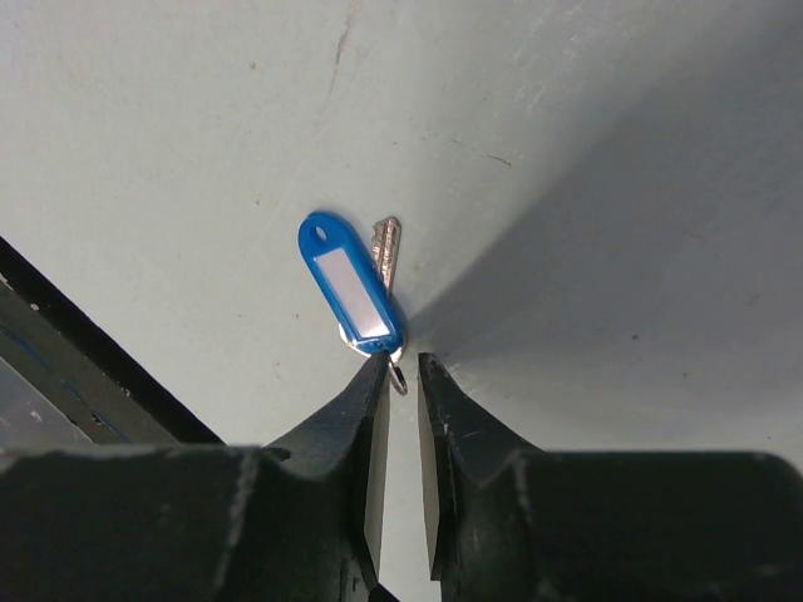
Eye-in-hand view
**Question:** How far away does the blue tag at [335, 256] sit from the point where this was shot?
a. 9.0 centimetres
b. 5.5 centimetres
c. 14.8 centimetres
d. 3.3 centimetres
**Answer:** c

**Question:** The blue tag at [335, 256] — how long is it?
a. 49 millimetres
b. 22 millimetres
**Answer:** a

